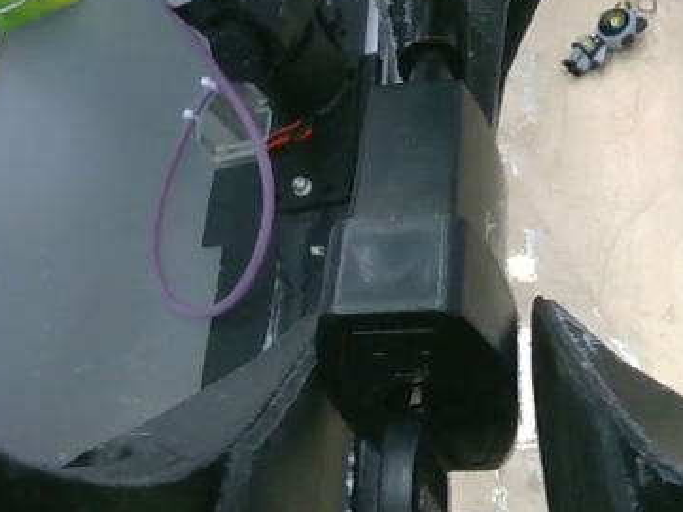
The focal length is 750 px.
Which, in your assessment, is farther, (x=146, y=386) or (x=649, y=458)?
(x=146, y=386)

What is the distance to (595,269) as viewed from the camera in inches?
16.37

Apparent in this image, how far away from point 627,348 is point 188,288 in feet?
0.991

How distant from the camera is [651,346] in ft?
1.257

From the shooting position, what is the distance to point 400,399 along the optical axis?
4.34 inches

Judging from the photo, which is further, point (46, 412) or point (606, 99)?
point (46, 412)

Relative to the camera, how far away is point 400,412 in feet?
0.365

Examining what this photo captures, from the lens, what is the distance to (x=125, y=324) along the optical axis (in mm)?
552

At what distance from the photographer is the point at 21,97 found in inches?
28.82

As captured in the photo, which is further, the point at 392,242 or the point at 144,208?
the point at 144,208

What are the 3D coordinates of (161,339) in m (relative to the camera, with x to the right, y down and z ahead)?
(-0.120, 0.056, 0.531)

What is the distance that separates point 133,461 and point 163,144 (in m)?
0.567

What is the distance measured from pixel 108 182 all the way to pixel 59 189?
0.165 ft

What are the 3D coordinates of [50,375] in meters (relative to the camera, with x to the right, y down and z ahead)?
(-0.204, 0.084, 0.564)

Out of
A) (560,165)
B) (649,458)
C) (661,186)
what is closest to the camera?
(649,458)

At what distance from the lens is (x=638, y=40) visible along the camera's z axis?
0.466 m

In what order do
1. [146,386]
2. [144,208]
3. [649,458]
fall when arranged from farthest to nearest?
[144,208] > [146,386] > [649,458]

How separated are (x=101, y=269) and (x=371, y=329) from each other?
0.521 m

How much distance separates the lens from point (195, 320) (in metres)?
0.525

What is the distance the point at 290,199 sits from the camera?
52.8 centimetres

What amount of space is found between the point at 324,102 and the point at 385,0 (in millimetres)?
387

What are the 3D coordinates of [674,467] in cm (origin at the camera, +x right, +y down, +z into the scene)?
(3.0, 1.9, 6.5)

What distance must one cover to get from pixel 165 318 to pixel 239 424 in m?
0.465
